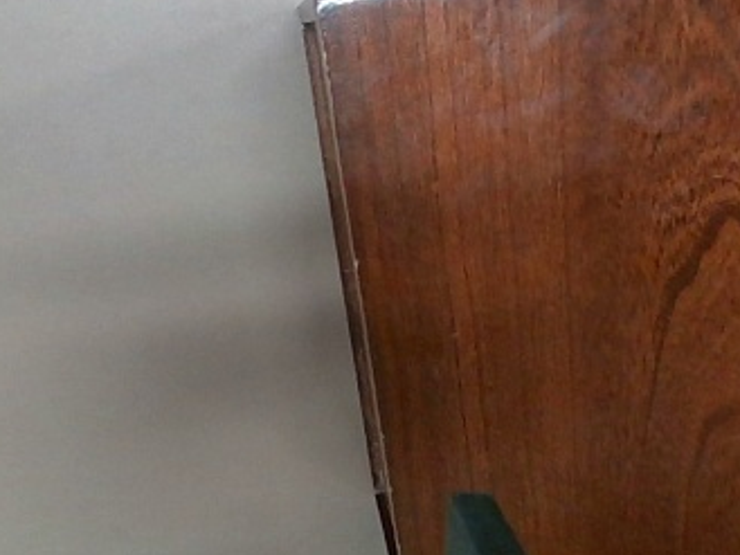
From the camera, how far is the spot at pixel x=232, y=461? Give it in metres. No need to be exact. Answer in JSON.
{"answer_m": 0.62}
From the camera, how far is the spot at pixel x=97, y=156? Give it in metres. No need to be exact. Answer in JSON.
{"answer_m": 0.55}
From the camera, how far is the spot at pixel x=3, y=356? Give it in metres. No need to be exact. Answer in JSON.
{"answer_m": 0.58}
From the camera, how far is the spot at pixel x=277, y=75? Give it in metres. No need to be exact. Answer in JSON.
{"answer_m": 0.55}
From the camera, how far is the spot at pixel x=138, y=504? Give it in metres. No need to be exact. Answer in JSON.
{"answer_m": 0.62}
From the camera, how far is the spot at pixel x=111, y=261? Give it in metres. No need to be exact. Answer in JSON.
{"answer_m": 0.57}
